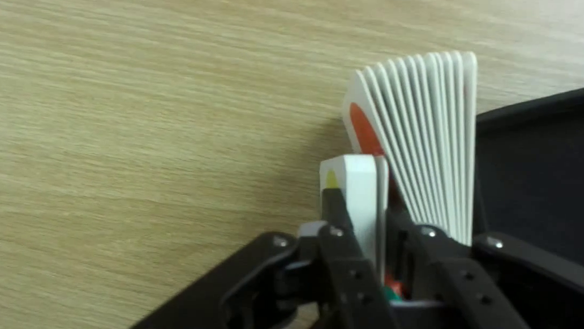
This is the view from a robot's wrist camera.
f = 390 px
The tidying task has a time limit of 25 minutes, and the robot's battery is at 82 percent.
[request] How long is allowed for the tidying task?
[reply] The tidying task is allowed 25 minutes.
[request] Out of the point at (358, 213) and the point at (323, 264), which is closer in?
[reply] the point at (323, 264)
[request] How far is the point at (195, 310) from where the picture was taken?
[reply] about 91 mm
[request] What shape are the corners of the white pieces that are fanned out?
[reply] Rounded corners
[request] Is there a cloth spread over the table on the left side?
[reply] No, the tabletop on the left is bare.
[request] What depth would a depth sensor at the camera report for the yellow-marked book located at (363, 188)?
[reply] about 154 mm
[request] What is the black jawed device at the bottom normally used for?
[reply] It is normally used for grasping and holding objects.
